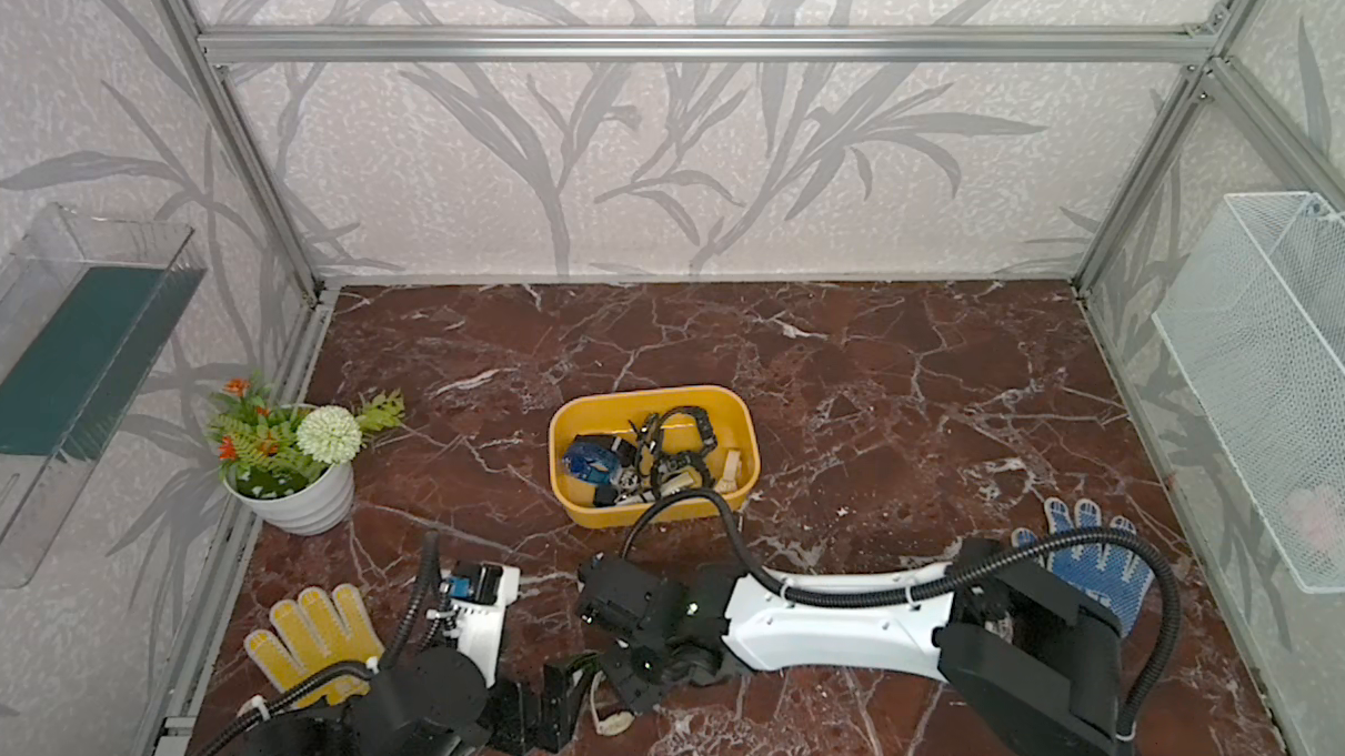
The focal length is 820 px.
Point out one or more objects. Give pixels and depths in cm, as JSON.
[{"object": "blue translucent watch", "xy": [595, 459], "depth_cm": 97.4}, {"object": "horizontal aluminium frame bar", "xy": [220, 44], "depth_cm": 94.7}, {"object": "potted artificial flower plant", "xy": [293, 471], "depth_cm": 90.1}, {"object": "white wire mesh basket", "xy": [1337, 452], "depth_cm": 79.9}]
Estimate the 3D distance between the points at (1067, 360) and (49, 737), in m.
1.243
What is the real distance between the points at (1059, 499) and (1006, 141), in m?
0.474
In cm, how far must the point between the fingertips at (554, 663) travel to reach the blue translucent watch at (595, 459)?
28.8
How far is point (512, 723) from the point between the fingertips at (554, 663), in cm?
10.6
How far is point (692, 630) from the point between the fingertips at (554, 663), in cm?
17.3
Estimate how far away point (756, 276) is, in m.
1.259
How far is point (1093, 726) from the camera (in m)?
0.474
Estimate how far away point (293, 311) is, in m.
1.252
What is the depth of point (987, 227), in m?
1.214
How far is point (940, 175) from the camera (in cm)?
113.9
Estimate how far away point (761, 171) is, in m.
1.136
